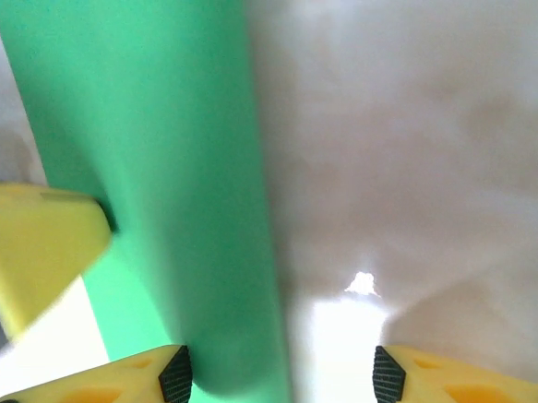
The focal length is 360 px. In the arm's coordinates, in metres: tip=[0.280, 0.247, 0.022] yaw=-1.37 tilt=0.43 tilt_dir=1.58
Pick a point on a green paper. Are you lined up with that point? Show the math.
Green paper: pixel (137, 88)
Where the gripper would land: (303, 331)
Offset right in the image ~ -0.044 m
Offset up in the image ~ 0.066 m
Image right, in the arm's axes = (cos(yaw), sin(yaw)) = (cos(-1.37), sin(-1.37)) = (0.199, -0.980)
Image up, in the arm's axes = (-sin(yaw), cos(yaw)) = (0.980, 0.199)
Move = offset right * image right + offset up * image up = -0.044 * (0.199, -0.980) + 0.066 * (0.980, 0.199) = (0.056, 0.056) m
Goal = tip + move = (0.280, 0.247) + (0.056, 0.056) = (0.336, 0.303) m
Length of the move = sqrt(0.056**2 + 0.056**2) = 0.079 m
Lined up (within 0.02 m)? 0.079 >= 0.02, so no
